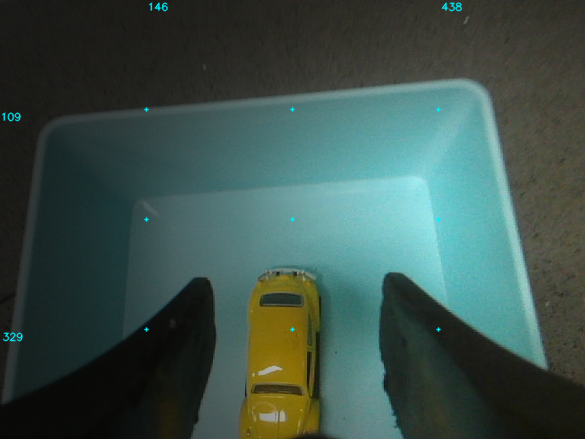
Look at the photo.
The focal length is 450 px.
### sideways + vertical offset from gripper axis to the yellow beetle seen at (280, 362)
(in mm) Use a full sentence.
The lateral and vertical move bringing the gripper in line with the yellow beetle seen at (280, 362) is 5 millimeters left and 98 millimeters down.

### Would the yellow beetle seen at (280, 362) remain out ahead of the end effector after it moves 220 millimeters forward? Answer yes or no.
No

